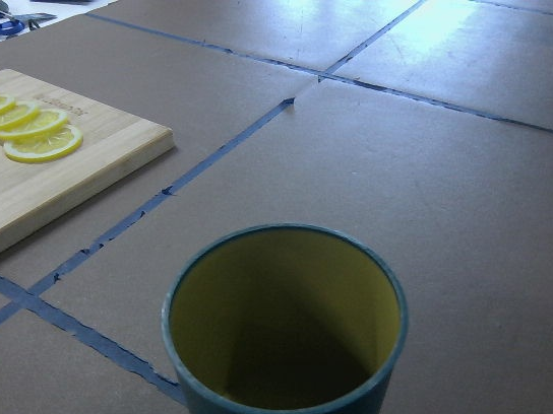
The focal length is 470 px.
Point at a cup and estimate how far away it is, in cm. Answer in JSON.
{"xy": [307, 299], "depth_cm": 21.1}
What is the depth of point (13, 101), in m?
0.42
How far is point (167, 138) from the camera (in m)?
0.41
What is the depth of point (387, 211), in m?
0.35
